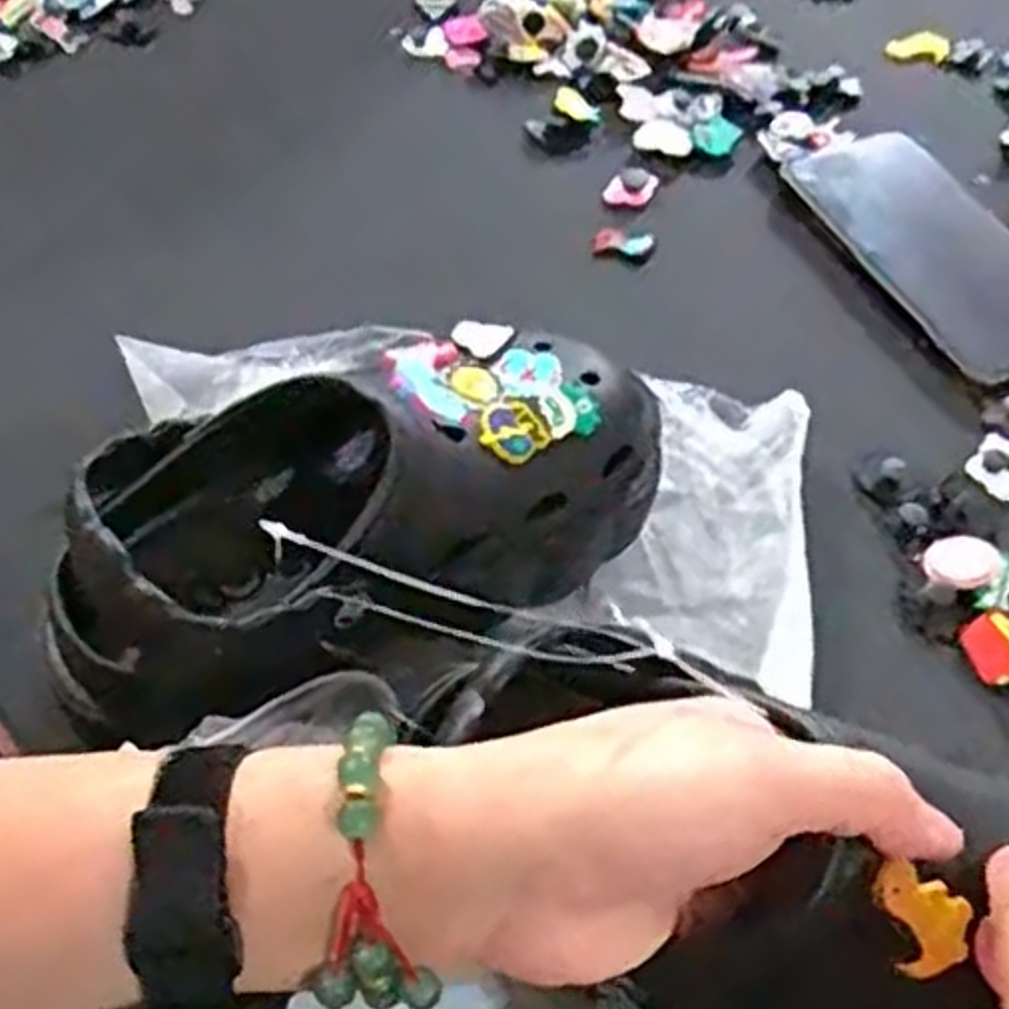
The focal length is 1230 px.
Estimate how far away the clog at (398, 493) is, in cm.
43.5
